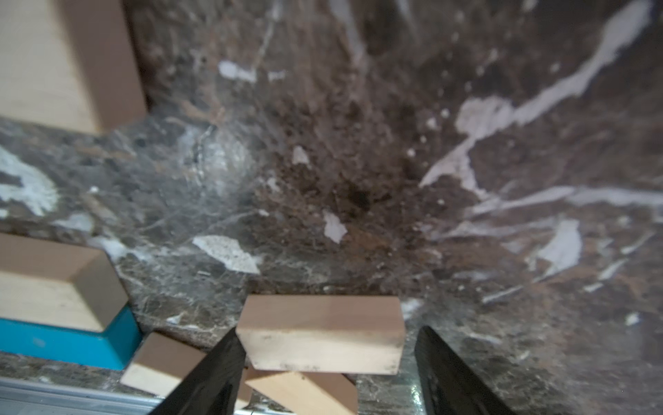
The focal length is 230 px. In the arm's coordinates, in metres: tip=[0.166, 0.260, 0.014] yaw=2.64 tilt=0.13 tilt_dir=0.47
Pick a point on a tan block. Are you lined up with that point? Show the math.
Tan block: at (319, 334)
Where the gripper would land: (330, 341)
Gap right in the picture: about -0.003 m
Gap up in the picture: about 0.016 m
Picture right, in the arm's axes = (cos(yaw), sin(yaw)) = (cos(2.64), sin(2.64)) = (-0.877, 0.481)
Picture up, in the arm's axes = (-sin(yaw), cos(yaw)) = (-0.481, -0.877)
Move = gap right * picture right + gap up * picture up = -0.003 * (-0.877, 0.481) + 0.016 * (-0.481, -0.877) = (-0.005, -0.015) m
New position = tip + move = (0.166, 0.260) + (-0.005, -0.015) = (0.161, 0.245) m
Length of the move = sqrt((-0.005)^2 + (-0.015)^2) = 0.016 m
Lined up (within 0.02 m)? 0.016 < 0.02, so yes
